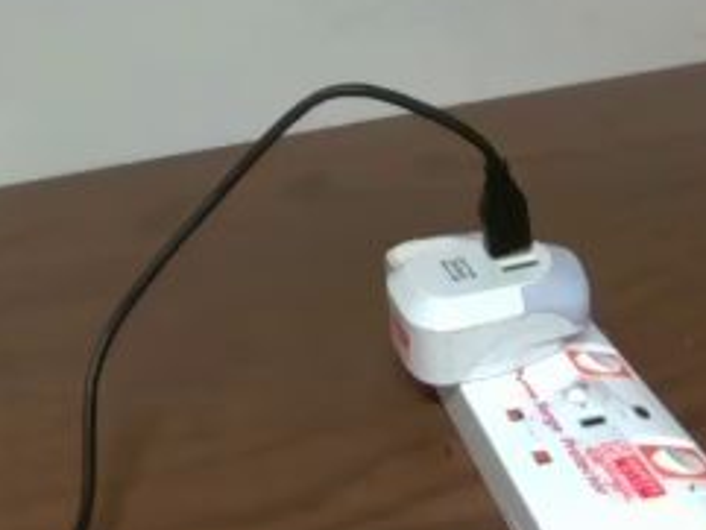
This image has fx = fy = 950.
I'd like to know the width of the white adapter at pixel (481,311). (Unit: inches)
The white adapter at pixel (481,311): about 1.9 in.
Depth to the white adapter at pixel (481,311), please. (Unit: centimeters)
Roughly 32.9 cm.
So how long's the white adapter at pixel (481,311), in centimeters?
Best guess, 7.0 cm.
